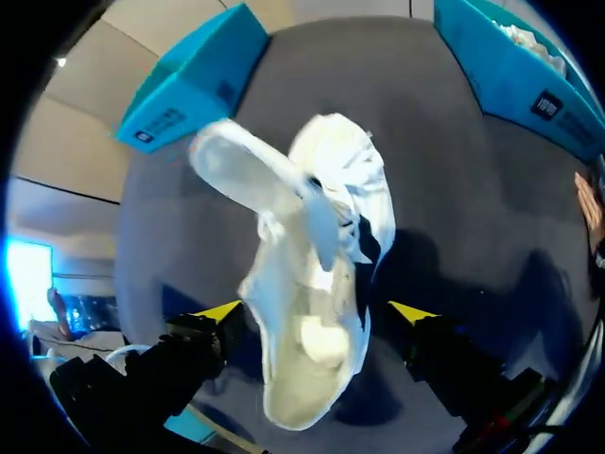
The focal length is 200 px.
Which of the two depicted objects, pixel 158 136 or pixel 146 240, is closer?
pixel 158 136

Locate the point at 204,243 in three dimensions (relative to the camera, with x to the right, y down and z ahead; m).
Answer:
(-0.174, 0.017, 0.276)

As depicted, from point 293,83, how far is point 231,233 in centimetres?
26.0

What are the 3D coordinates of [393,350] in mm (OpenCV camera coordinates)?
(88, 133, 184)

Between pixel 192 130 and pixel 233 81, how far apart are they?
131 millimetres

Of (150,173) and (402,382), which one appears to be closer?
(402,382)

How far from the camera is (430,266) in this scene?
0.184 meters

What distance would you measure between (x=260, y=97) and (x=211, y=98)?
87mm

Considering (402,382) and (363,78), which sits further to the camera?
(363,78)

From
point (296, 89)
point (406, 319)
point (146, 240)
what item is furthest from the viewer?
point (146, 240)

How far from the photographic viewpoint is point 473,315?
0.159m

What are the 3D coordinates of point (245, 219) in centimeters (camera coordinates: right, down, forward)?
(-9.5, -1.7, 25.5)

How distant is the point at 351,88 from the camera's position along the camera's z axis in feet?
0.756

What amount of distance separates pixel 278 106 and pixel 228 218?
18.9 cm

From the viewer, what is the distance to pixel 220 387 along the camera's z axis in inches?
9.73

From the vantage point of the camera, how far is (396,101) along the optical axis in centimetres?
20.9

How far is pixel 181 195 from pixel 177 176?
5.6 cm

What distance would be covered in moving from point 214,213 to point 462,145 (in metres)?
0.360

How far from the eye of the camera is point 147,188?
0.369m

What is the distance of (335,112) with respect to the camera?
0.766 feet

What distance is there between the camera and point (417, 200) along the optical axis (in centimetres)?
19.4

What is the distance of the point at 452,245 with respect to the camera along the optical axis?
7.01 inches

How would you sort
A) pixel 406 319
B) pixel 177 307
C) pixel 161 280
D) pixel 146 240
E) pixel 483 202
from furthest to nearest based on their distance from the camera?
pixel 146 240, pixel 161 280, pixel 177 307, pixel 483 202, pixel 406 319
